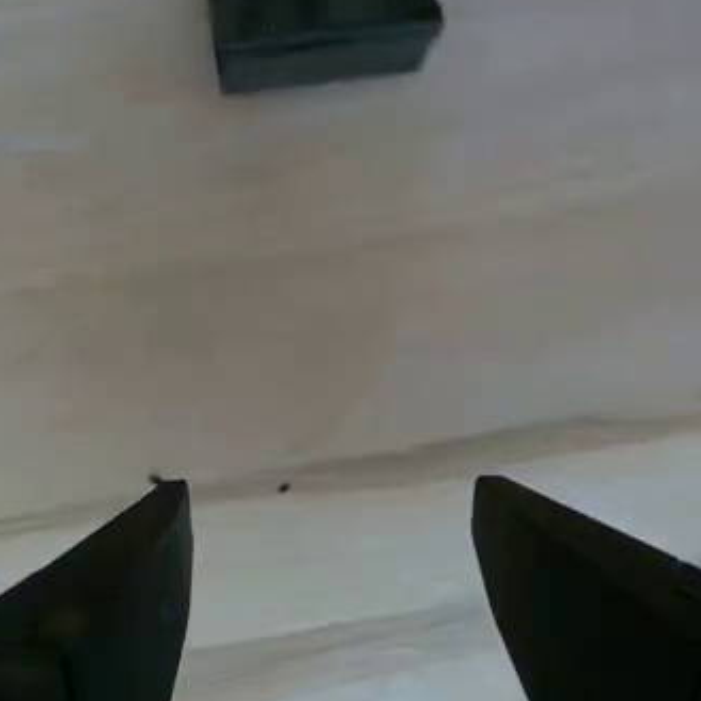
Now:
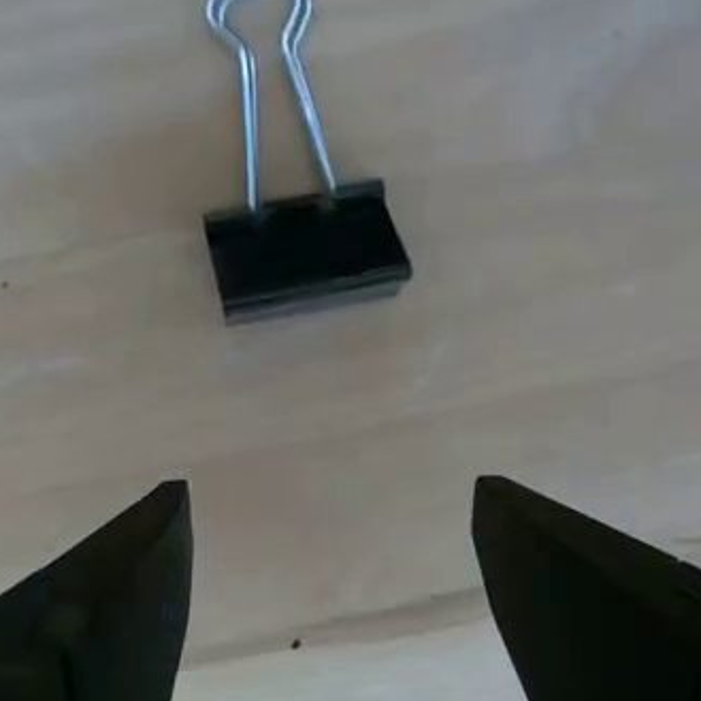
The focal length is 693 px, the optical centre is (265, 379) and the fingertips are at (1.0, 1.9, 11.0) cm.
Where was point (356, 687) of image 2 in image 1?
[344, 540]
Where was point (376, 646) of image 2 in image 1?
[365, 496]
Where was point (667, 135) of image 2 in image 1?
out of view
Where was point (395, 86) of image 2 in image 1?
out of view
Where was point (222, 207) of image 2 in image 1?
out of view
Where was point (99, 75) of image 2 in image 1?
out of view
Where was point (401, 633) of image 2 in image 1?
[390, 484]
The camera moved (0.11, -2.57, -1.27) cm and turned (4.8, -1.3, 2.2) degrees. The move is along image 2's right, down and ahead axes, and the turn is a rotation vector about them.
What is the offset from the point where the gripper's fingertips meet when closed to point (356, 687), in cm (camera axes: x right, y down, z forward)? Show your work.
Same point in image 1: (344, 540)
Lens distortion: small
Without the rotation = (344, 540) rotated by (-4.8, 1.3, -2.2) degrees = (369, 600)
Disparity in y = 600 - 687 = -87 px
Pixels from centre = 600 - 379 = 221 px
Depth = (focal length * move down - pixels from centre * move ahead) / disparity = (693 * (-2.57) - 221 * (-1.27)) / (-87) = (-1781.01 - (-280.67)) / (-87) = -1500.34 / (-87) = 17.2 cm
Right of the camera = (x - centre x) * depth / focal length = (356 - 265) * 17.2 / 693 = 2.3 cm
Down from the camera = (y - centre y) * depth / focal length = (687 - 379) * 17.2 / 693 = 7.6 cm
From the fingertips = (right, down, depth) - fingertips = (2.3, 7.6, 17.2) - (1.0, 1.9, 11.0) = (1.3, 5.7, 6.2) cm
Is that point where the fingertips would close? no
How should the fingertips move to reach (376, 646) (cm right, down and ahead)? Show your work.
Same point in image 1: (365, 496)
Lens distortion: small
Without the rotation = (365, 496) rotated by (-4.8, 1.3, -2.2) degrees = (389, 553)
Disparity in y = 553 - 646 = -93 px
Pixels from centre = 553 - 379 = 174 px
Depth = (focal length * move down - pixels from centre * move ahead) / disparity = (693 * (-2.57) - 174 * (-1.27)) / (-93) = (-1781.01 - (-220.98)) / (-93) = -1560.03 / (-93) = 16.8 cm
Right of the camera = (x - centre x) * depth / focal length = (376 - 265) * 16.8 / 693 = 2.7 cm
Down from the camera = (y - centre y) * depth / focal length = (646 - 379) * 16.8 / 693 = 6.5 cm
From the fingertips = (right, down, depth) - fingertips = (2.7, 6.5, 16.8) - (1.0, 1.9, 11.0) = (1.7, 4.6, 5.8) cm
Is that point where the fingertips would close? no
